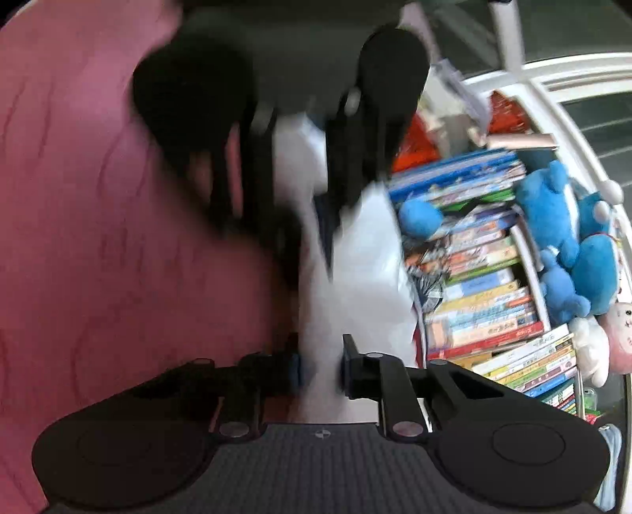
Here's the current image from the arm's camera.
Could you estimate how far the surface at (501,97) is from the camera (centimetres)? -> Around 48.5 cm.
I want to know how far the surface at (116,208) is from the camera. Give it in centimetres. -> Around 8.9 cm.
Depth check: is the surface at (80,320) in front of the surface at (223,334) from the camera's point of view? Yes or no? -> yes
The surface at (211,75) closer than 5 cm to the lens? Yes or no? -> no
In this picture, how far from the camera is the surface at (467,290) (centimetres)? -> Approximately 49.1 cm.
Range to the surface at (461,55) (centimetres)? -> Roughly 61.9 cm.
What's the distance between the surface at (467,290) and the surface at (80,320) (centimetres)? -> That's roughly 54.2 cm.
